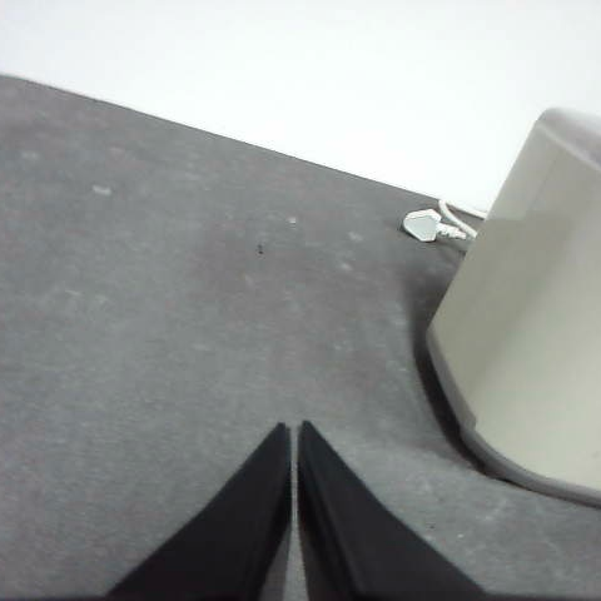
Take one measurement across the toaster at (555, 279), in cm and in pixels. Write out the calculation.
True span ~ 21.5 cm
Opposite edges: (555, 109), (555, 496)
Apparent span = 496 - 109 = 387 px
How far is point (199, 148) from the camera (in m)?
0.656
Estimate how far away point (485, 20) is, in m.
0.659
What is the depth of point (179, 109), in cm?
70.2
